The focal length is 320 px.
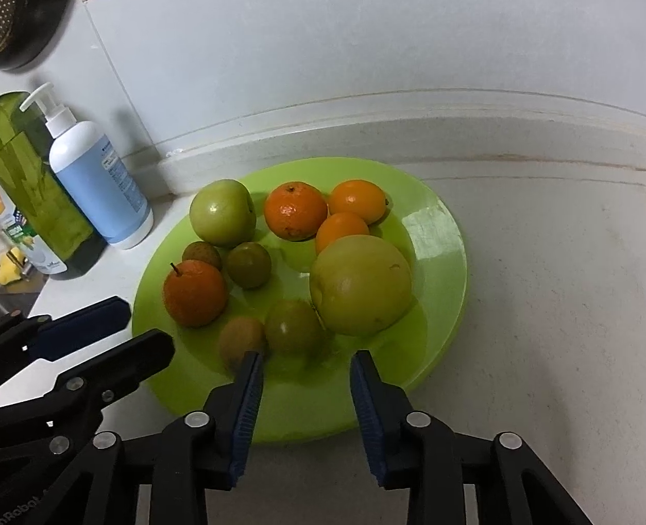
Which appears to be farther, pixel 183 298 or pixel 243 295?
pixel 243 295

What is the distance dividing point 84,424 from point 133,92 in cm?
30.0

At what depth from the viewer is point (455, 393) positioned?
138 mm

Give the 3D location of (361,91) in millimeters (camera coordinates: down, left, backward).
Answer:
(-144, -34, -239)

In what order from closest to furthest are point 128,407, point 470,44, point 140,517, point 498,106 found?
point 140,517
point 128,407
point 470,44
point 498,106

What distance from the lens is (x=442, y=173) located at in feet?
0.822

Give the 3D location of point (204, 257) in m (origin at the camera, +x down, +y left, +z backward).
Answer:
(-0.004, 0.078, -0.201)

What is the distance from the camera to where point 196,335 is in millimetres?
180

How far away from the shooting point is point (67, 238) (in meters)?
0.245

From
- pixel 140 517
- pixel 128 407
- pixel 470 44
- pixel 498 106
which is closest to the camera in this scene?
pixel 140 517

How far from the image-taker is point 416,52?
206 millimetres

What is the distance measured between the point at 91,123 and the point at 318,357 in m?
0.270

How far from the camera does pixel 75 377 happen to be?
0.270 feet

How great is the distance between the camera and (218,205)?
7.99 inches

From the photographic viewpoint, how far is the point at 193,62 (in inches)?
8.72

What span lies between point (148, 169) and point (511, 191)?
354 millimetres

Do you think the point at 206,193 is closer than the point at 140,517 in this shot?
No

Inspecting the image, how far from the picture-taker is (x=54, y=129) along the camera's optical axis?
0.597ft

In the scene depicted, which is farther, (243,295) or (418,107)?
(418,107)

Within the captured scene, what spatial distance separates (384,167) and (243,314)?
0.488ft

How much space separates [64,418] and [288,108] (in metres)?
0.271

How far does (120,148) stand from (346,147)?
0.251 m

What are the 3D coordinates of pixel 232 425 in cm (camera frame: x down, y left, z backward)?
(4.3, 2.4, -7.4)
